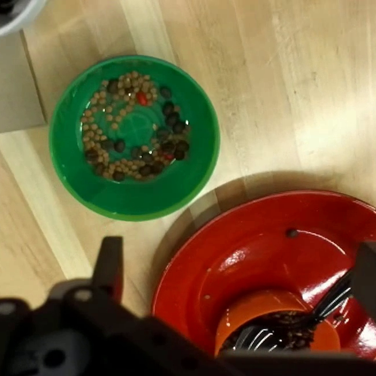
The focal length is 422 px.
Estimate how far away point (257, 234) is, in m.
0.392
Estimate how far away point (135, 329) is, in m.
0.092
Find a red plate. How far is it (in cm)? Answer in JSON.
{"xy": [254, 226], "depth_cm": 38.0}
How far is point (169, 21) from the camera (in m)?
0.316
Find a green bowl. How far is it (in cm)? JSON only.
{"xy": [133, 199], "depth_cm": 34.0}
